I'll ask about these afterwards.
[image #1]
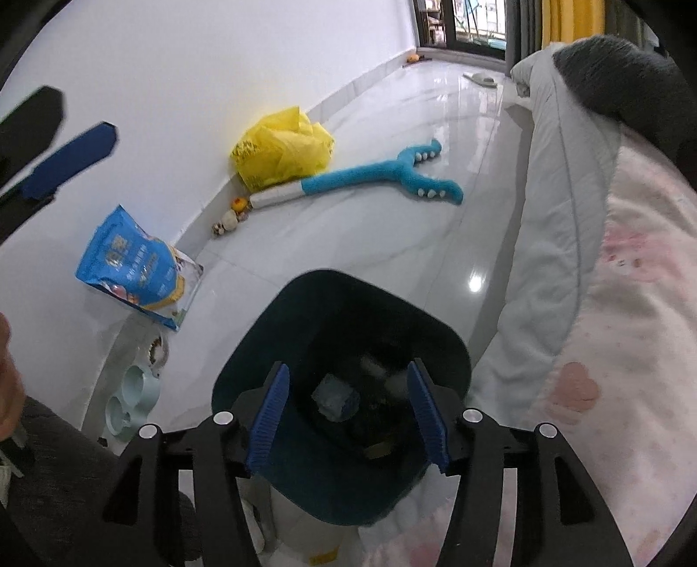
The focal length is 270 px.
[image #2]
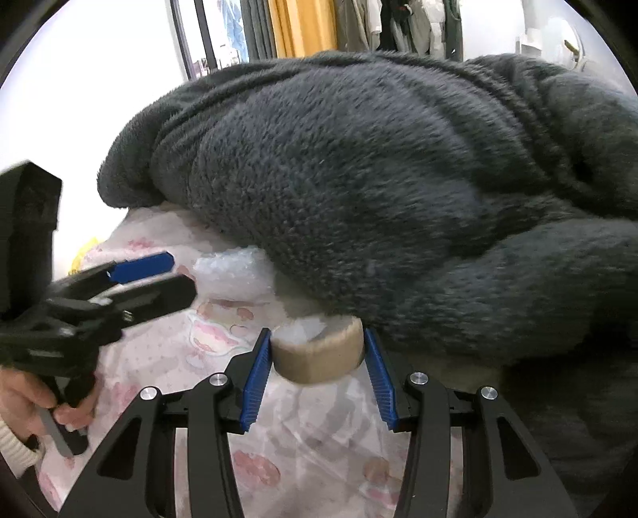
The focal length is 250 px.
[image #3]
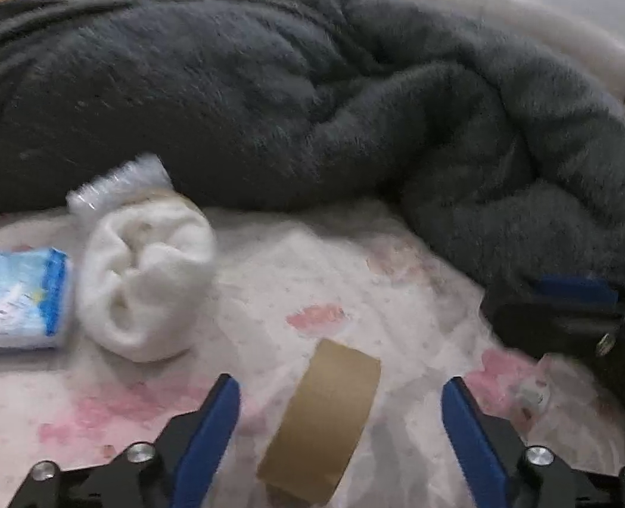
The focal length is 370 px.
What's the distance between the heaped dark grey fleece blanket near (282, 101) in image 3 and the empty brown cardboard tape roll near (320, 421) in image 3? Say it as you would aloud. Twenty-one centimetres.
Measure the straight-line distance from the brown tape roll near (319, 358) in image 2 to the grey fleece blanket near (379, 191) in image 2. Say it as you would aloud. Eight centimetres.
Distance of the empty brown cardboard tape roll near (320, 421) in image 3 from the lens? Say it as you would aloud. Nine centimetres.
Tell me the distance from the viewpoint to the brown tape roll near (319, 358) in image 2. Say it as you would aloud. Ten centimetres.
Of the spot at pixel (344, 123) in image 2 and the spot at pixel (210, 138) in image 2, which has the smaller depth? The spot at pixel (344, 123) in image 2.
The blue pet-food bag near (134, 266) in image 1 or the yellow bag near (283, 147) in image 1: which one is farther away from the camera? The yellow bag.
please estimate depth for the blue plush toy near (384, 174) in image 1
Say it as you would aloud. Seventy-three centimetres.
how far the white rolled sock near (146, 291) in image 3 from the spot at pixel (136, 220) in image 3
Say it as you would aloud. Three centimetres.
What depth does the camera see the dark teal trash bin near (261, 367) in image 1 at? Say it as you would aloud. Thirty-one centimetres.
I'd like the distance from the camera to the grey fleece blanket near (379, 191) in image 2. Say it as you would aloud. Eleven centimetres.
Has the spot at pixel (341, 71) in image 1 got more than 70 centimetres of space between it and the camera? Yes.
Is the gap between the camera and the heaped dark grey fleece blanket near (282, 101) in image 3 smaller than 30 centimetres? Yes.
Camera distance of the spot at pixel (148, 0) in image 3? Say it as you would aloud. Twenty-two centimetres.
